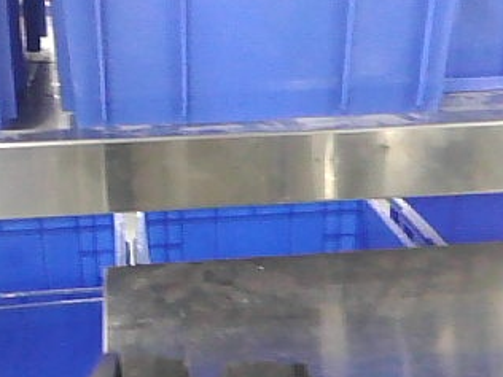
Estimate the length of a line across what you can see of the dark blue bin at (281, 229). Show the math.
Real span ≈ 41.8 cm
Edges: (146, 237), (389, 223)
Span in the image = √((389 - 146)² + (237 - 223)²) = 243 px
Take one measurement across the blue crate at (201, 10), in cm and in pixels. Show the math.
Real span ≈ 32.6 cm
Edges: (55, 16), (456, 0)
Span in the image = √((456 - 55)² + (16 - 0)²) = 401 px
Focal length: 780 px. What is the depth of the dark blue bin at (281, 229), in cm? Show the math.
Distance from the camera = focal length · real span / span in the image = 780 · 41.8 / 243 = 134.2 cm
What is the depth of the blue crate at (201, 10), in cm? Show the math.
Distance from the camera = focal length · real span / span in the image = 780 · 32.6 / 401 = 63.4 cm
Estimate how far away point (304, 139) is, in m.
0.59
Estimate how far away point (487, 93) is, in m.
0.75
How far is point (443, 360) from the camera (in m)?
0.49
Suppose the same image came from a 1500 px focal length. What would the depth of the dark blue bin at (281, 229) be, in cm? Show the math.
Distance from the camera = focal length · real span / span in the image = 1500 · 41.8 / 243 = 258.0 cm
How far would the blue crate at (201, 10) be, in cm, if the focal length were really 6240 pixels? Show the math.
Distance from the camera = focal length · real span / span in the image = 6240 · 32.6 / 401 = 507.3 cm
